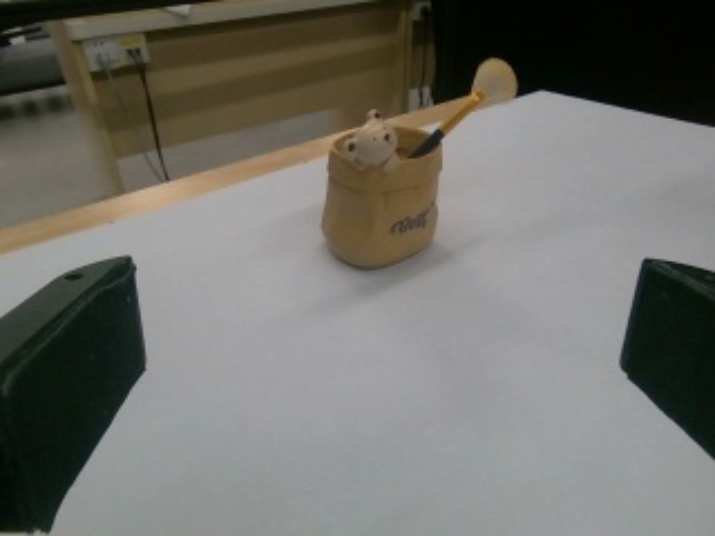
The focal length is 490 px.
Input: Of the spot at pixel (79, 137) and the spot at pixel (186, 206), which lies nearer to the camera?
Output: The spot at pixel (186, 206)
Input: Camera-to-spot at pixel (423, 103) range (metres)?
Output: 2.006 metres
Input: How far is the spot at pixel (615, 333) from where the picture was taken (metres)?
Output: 0.287 metres
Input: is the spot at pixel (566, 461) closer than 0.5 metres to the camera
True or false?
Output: True
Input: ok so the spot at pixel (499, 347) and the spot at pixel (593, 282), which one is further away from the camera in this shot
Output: The spot at pixel (593, 282)
